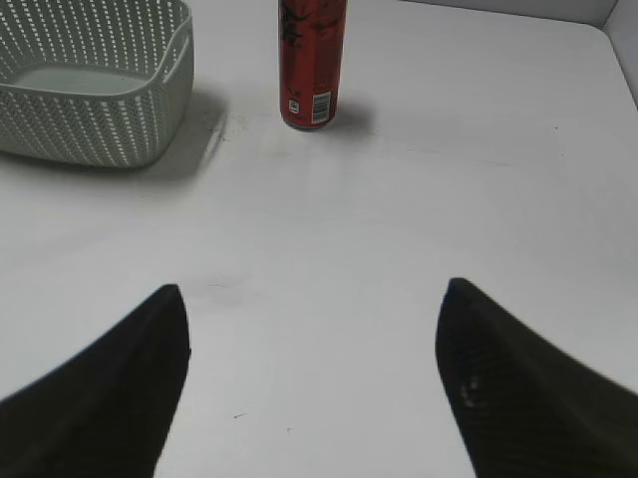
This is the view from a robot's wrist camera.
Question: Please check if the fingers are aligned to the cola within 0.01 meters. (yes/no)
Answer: No

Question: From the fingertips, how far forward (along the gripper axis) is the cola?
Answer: Projected onto the approach axis, the distance from the fingertips to the cola comes to 0.323 meters.

